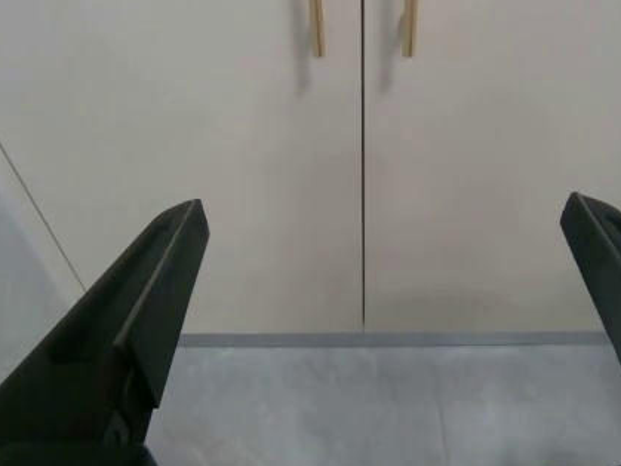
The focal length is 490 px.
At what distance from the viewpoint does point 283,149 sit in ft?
1.62

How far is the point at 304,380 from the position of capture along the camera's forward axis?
75.0 cm

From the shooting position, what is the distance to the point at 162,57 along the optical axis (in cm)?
43.8

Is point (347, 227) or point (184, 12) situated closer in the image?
point (184, 12)

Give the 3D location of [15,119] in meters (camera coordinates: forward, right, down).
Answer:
(0.500, -0.290, -0.112)

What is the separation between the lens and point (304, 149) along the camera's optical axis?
0.49 meters

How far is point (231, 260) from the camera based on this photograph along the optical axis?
0.61 m

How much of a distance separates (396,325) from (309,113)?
0.34 m

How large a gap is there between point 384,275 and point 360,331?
0.429 ft

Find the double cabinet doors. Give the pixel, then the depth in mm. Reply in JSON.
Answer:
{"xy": [363, 138], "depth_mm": 473}

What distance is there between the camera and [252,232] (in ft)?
1.89

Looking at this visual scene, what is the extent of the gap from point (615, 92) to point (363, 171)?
9.79 inches

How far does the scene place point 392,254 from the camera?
574 mm

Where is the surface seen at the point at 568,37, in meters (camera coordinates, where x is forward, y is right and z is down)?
(0.393, 0.220, -0.166)

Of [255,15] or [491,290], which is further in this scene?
[491,290]

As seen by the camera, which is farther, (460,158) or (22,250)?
(22,250)

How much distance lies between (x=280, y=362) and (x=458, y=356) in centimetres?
28.2

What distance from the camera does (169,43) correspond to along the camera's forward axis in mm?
429
